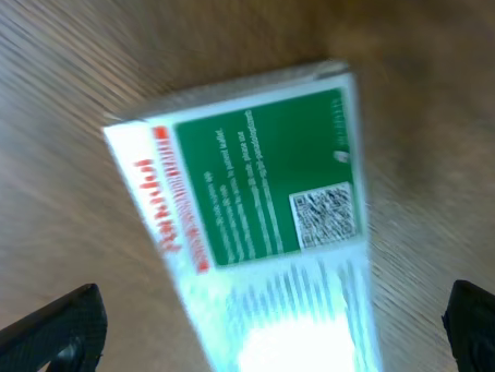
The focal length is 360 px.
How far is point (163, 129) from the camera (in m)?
0.070
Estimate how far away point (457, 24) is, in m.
0.089
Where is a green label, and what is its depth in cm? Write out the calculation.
Location: (267, 152)
Edge pixels: (197, 195), (350, 162)
Size in pixels = sqrt((350 - 197)**2 + (195 - 162)**2) = 157 px
Physical size ~ 3.3 cm
Depth = focal length * physical size / size in pixels = 360 * 3.3 / 157 = 7.6 cm
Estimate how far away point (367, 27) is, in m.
0.089
